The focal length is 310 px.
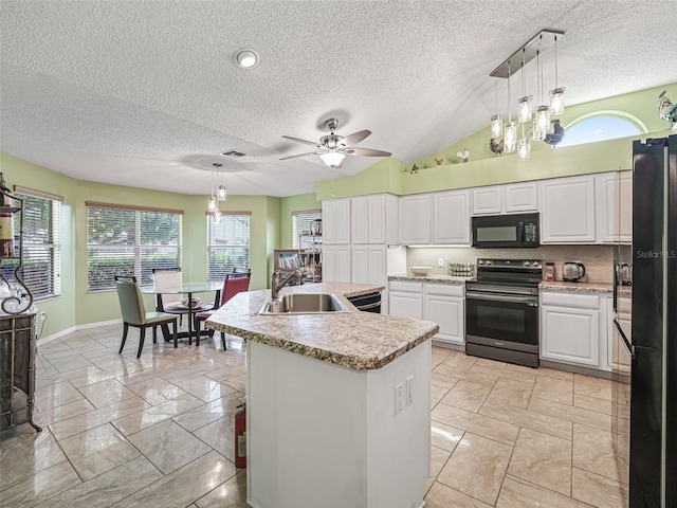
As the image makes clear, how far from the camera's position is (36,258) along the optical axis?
4.33 m

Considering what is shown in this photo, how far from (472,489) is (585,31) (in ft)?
12.3

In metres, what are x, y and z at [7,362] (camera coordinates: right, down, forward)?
(-2.33, 0.76, 2.21)

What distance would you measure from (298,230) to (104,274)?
11.9 ft

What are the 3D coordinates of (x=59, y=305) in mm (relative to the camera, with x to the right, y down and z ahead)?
(-4223, 777, 4762)

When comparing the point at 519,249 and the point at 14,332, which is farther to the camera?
the point at 519,249

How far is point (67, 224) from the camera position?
16.3 ft

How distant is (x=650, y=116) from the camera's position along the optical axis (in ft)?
11.9

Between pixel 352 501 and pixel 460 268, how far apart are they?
3.75 meters

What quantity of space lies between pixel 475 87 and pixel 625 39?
1296mm

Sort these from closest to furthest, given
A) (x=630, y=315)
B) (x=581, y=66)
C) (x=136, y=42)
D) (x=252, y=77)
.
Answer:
(x=630, y=315), (x=136, y=42), (x=252, y=77), (x=581, y=66)

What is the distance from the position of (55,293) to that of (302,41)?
508 cm

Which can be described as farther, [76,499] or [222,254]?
[222,254]

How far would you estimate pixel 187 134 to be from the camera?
3443mm

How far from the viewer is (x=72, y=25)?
1990mm

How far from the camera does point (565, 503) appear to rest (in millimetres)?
1651

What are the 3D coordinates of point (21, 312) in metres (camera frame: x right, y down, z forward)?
(-2.27, 0.42, 2.25)

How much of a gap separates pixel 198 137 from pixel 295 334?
2981mm

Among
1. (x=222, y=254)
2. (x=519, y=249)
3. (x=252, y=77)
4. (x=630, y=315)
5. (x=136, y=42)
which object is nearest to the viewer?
(x=630, y=315)

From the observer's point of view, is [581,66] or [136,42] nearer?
[136,42]

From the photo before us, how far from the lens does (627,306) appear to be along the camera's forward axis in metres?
1.56

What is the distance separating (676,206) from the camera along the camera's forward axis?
132 cm

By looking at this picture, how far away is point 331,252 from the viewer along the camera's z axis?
5.28m
